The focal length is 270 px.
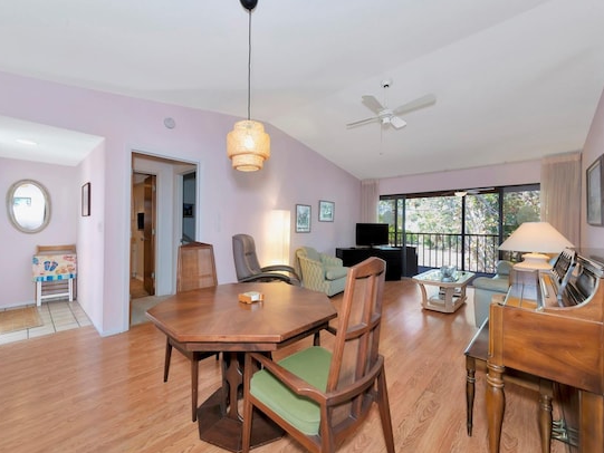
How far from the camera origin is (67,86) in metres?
2.55

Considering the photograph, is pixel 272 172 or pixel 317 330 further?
pixel 272 172

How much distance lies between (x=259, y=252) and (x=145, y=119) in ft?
7.78

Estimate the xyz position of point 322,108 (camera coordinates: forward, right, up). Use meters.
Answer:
(3.98, 0.28, 1.69)

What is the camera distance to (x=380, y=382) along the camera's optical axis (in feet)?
4.25

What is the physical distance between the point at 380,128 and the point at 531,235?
2.70m

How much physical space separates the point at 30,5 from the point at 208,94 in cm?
159

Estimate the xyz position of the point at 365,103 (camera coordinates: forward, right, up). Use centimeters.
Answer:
(285, 64, 126)

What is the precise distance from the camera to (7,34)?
6.22ft

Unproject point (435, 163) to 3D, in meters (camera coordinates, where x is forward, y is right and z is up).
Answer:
(5.41, 2.56, 1.21)

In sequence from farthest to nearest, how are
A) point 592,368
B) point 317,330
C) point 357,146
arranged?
point 357,146 → point 317,330 → point 592,368

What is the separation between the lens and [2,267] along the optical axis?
3494 mm

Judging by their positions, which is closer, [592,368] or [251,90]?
[592,368]

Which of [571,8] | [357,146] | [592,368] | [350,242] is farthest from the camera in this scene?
[350,242]

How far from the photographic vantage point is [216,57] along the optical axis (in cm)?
245

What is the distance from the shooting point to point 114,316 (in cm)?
286

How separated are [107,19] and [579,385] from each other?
10.6 ft

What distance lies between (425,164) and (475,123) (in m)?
1.57

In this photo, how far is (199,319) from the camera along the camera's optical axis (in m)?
1.41

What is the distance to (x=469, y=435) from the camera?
1.61 metres

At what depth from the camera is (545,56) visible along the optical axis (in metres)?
2.70

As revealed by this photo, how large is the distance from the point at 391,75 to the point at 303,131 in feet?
6.30

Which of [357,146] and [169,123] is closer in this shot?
[169,123]
